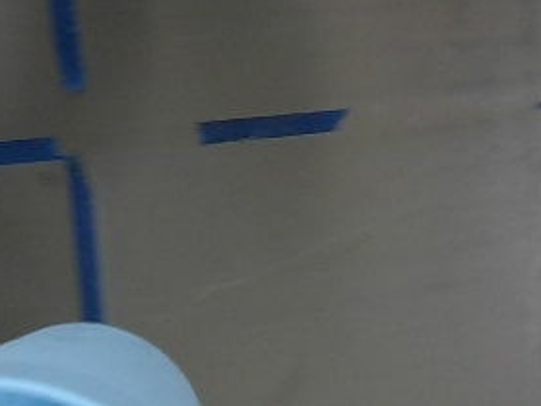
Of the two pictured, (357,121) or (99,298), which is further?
(357,121)

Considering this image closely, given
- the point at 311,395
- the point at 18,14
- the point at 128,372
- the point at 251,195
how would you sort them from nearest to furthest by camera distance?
the point at 128,372, the point at 18,14, the point at 251,195, the point at 311,395

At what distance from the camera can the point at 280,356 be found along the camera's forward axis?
0.435 m

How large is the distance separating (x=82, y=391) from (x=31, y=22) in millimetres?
245

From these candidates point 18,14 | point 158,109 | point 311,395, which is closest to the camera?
point 18,14

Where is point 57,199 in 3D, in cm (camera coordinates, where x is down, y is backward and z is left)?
(-0.2, -37.7, 9.1)

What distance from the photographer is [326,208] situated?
43.3cm

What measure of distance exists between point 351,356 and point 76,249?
0.153 metres

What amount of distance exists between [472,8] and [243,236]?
158 mm

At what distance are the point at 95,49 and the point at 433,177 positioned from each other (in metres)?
0.181

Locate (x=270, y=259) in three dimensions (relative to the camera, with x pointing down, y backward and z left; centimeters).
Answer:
(2.7, -42.4, 0.0)

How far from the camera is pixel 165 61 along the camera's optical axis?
388 millimetres

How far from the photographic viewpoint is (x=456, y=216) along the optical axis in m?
0.465

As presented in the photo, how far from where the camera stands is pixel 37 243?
376mm

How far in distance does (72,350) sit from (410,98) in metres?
0.291

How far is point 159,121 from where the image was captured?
39.1 centimetres

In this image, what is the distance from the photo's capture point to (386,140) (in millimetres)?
441

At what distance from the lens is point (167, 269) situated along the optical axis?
404mm

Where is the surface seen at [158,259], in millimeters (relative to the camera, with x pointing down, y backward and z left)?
(25, -400, 51)

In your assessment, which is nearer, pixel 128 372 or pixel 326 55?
pixel 128 372

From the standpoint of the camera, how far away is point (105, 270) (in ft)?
1.282

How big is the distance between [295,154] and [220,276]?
6.7 cm

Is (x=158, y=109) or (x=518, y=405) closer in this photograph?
(x=158, y=109)
